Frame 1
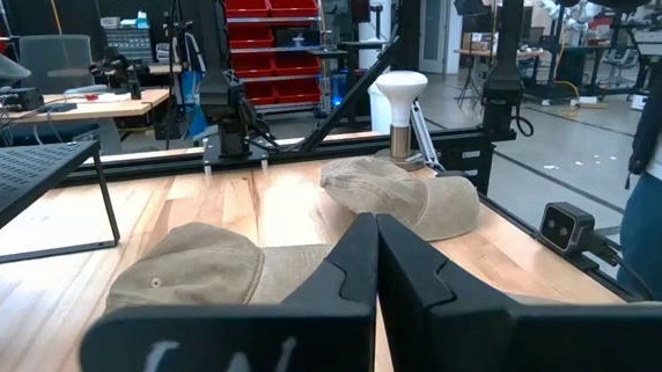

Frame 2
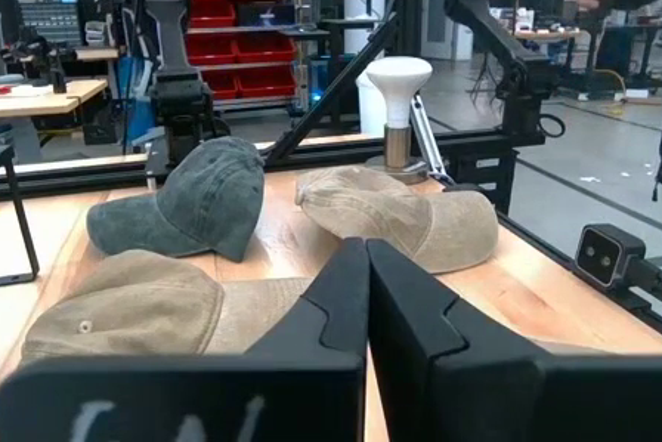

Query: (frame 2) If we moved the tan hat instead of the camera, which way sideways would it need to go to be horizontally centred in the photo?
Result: Left.
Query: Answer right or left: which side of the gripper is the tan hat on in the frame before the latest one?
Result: Right.
